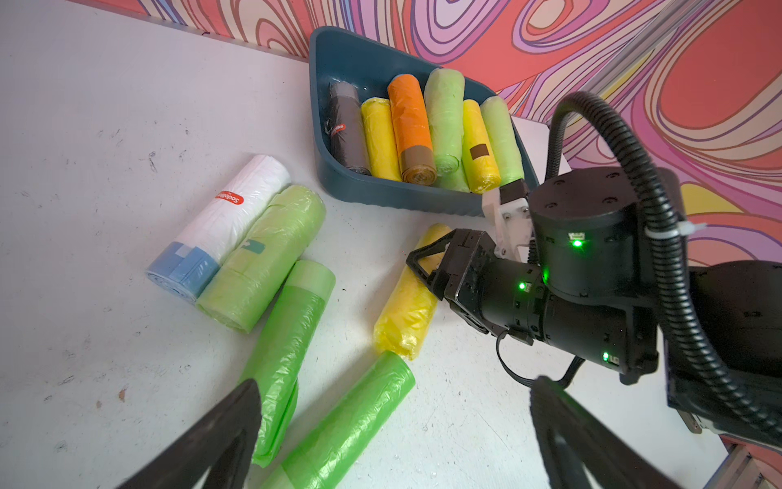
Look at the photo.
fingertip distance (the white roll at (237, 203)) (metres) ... 0.229
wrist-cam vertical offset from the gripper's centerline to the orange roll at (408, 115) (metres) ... up 0.063
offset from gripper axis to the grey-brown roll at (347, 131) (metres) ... left 0.058, up 0.045
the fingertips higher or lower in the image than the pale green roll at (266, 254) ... lower
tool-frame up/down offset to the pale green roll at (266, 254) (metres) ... down 0.029
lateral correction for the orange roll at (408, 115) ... right
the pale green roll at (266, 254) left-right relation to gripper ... left
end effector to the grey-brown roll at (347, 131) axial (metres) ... 0.313
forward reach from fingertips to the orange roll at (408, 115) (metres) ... 0.329
